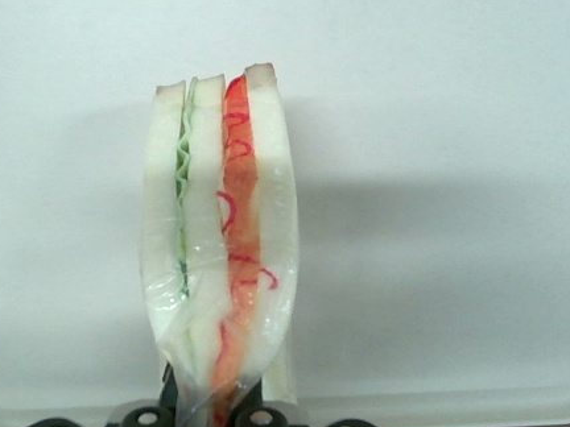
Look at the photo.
Input: Could you work out the distance between the sandwich at (221,236) and the tray at (466,156)? (Unit: cm)
Output: about 18.8 centimetres
Input: Could you work out the distance between point (265,7) and point (261,121)? (Unit: cm)
Output: about 13.1 centimetres
Input: Could you work out the distance between point (308,125) and point (422,298)? (Unit: cm)
Output: about 11.7 centimetres
Input: Could you work out the distance between point (333,365) and point (521,100)? (Unit: cm)
Output: about 17.6 centimetres
Input: is the sandwich at (221,236) nearer to camera compared to point (422,298)
True or false?
Output: true
Input: Point (261,121) vs point (527,252), which is nearer the lens?
Output: point (261,121)
Input: Please report the distance between the lens and the tray at (466,156). (Unit: cm)
Output: about 27.4 centimetres
